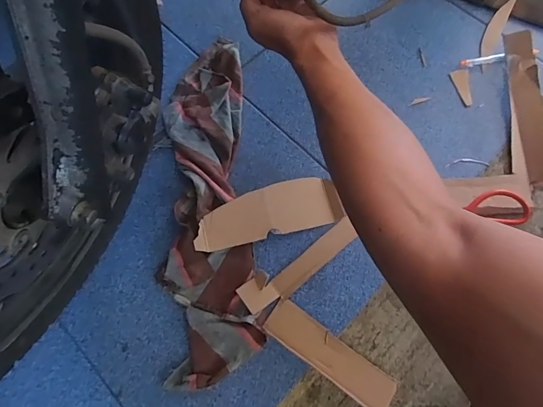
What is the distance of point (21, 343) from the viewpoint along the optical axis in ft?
1.36

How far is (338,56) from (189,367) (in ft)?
1.36

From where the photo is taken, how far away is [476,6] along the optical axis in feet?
1.97

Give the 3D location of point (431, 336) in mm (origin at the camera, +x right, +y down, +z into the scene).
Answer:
(89, 73, 197)

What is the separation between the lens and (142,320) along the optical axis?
0.51 meters

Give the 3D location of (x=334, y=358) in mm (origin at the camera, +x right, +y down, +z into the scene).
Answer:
(81, 194, 464)

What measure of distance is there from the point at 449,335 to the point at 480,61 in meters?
0.56

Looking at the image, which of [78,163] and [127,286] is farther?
[127,286]

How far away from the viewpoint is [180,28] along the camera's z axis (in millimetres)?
648

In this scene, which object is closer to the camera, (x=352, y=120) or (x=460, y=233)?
(x=460, y=233)

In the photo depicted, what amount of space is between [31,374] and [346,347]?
0.40 metres

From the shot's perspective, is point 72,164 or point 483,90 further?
point 483,90

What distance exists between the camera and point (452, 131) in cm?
54.5

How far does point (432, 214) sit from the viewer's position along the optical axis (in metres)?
0.22

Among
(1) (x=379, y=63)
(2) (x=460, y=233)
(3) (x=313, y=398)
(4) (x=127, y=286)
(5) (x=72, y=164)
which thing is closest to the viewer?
(2) (x=460, y=233)

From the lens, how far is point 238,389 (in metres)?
0.47

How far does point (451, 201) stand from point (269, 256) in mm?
320

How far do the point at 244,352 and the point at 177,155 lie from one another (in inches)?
11.69

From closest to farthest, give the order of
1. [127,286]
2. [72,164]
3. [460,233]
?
[460,233] → [72,164] → [127,286]

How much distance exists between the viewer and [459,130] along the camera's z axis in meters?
0.55

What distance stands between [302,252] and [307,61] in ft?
0.87

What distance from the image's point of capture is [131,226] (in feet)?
1.78

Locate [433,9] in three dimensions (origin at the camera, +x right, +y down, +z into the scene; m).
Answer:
(0.295, -0.353, 0.611)
